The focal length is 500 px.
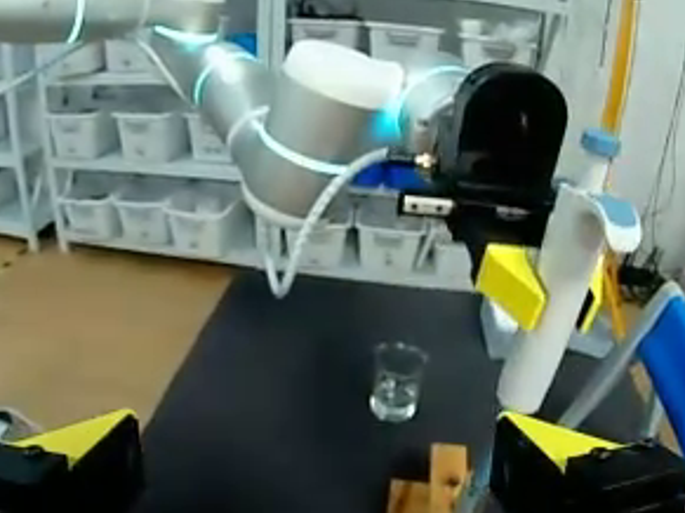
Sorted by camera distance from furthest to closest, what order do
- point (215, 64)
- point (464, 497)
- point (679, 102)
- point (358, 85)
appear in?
point (679, 102) → point (215, 64) → point (358, 85) → point (464, 497)

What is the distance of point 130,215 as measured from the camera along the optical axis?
221.1cm

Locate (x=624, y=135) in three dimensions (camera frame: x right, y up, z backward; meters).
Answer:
(1.482, 0.619, -2.243)

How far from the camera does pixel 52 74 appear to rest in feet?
6.27

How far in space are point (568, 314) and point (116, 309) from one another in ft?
6.96

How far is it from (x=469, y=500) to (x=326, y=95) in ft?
1.07

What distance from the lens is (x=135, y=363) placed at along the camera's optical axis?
1.73m

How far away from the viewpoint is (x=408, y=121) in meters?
0.40

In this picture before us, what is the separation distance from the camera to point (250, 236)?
2382 millimetres

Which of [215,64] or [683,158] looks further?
[683,158]

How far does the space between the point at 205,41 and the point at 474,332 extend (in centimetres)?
60.8

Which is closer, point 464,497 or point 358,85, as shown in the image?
point 464,497

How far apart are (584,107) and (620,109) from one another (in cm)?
43.2

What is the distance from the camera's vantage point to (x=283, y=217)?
1.493ft

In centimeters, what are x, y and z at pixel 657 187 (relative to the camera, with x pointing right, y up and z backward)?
(174.5, 36.8, -232.7)

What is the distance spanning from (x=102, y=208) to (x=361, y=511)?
7.033ft

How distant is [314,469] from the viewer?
53.2cm

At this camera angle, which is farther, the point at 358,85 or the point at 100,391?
the point at 100,391

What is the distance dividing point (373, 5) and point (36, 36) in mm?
1858

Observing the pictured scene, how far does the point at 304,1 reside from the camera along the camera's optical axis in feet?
6.77

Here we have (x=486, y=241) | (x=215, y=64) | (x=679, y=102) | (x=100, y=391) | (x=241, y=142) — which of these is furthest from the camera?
(x=679, y=102)

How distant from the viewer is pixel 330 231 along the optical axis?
214.5 centimetres

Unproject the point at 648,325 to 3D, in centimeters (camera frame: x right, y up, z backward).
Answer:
(29.7, -6.9, -41.3)
